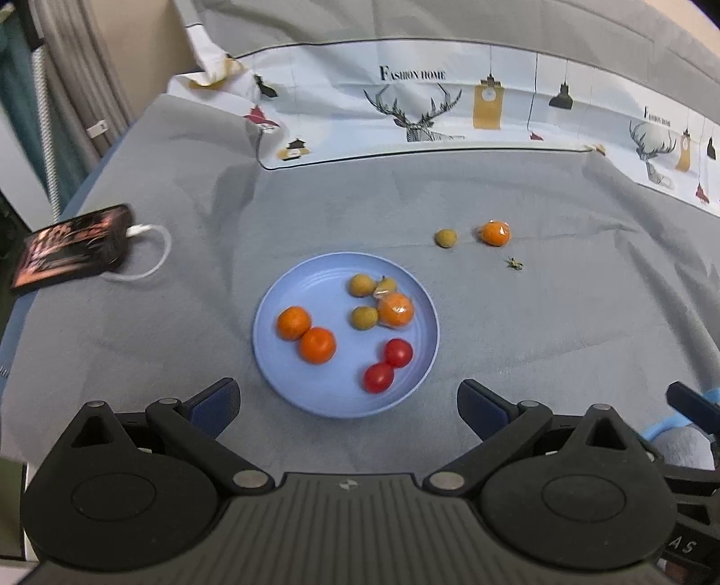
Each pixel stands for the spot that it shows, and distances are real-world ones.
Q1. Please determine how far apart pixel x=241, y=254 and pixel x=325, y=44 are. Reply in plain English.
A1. Close to 407 mm.

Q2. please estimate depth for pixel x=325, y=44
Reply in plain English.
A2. The camera is 463 mm from pixel x=325, y=44.

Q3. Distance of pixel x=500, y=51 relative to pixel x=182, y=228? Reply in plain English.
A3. Estimated: 614 mm.

